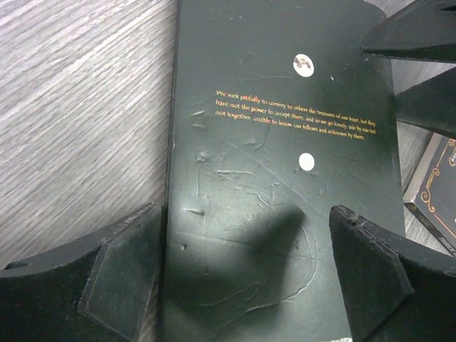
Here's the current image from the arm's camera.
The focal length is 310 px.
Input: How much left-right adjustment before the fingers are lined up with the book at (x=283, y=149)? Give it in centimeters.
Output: 2.0 cm right.
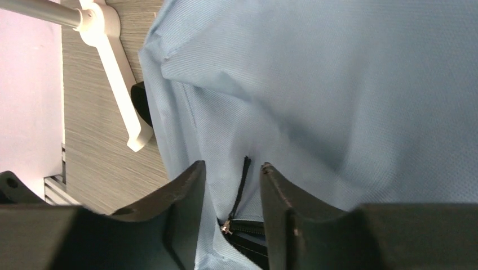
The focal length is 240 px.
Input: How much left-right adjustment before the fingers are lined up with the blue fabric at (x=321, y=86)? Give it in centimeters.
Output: 4.8 cm right.
